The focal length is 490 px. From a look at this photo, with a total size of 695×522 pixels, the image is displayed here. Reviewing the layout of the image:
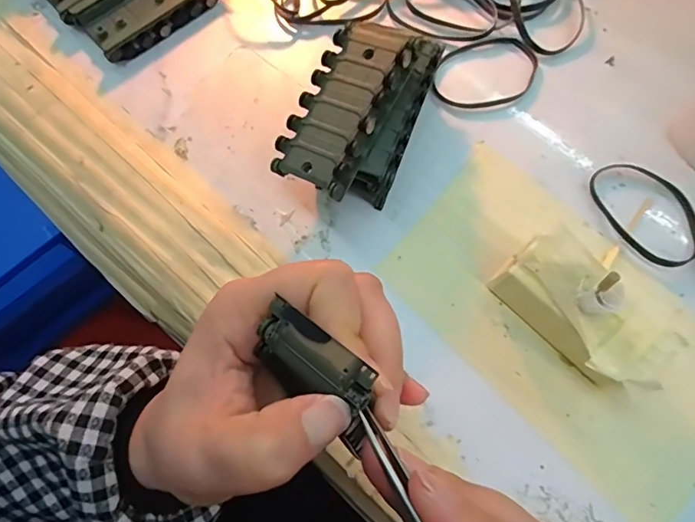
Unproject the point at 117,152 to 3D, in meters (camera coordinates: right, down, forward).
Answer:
(-0.136, -0.064, 0.285)

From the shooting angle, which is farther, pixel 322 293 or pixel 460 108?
pixel 460 108

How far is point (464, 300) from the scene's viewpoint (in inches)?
10.72

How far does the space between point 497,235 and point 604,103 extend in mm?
118

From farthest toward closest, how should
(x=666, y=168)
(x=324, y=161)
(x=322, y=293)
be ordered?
(x=666, y=168) > (x=324, y=161) > (x=322, y=293)

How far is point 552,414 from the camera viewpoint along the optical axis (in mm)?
255

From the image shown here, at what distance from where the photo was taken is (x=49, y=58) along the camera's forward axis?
1.019ft

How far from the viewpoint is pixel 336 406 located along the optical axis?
0.145m

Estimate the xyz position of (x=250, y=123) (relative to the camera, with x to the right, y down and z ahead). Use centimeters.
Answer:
(-6.0, -8.5, 30.3)

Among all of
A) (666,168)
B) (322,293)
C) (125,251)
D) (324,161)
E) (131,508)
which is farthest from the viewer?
(666,168)

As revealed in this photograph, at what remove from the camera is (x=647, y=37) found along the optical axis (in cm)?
33.7

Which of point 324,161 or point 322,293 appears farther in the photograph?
point 324,161

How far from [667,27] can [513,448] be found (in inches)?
11.57

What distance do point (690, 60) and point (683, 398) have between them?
0.219 metres

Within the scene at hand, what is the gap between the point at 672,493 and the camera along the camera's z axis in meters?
0.244

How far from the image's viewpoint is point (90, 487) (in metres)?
0.180

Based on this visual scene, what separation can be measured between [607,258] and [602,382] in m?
0.071

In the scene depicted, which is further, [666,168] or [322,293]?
[666,168]

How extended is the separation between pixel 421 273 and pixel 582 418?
4.37 inches

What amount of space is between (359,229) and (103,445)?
0.169 m

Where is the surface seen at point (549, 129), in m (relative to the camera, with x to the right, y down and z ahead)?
(0.123, -0.081, 0.309)

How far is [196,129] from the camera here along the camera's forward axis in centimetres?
30.2

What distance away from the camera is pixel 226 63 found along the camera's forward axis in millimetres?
317
